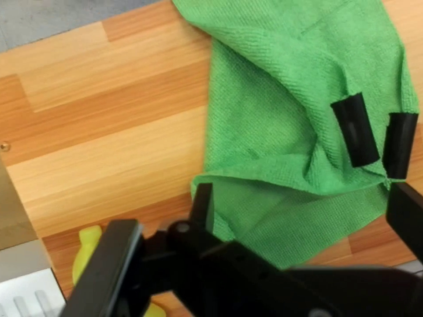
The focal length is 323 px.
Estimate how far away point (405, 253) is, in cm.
27.3
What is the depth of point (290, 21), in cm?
22.5
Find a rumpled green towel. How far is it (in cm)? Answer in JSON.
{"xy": [270, 114], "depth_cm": 24.4}
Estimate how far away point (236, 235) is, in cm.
25.9
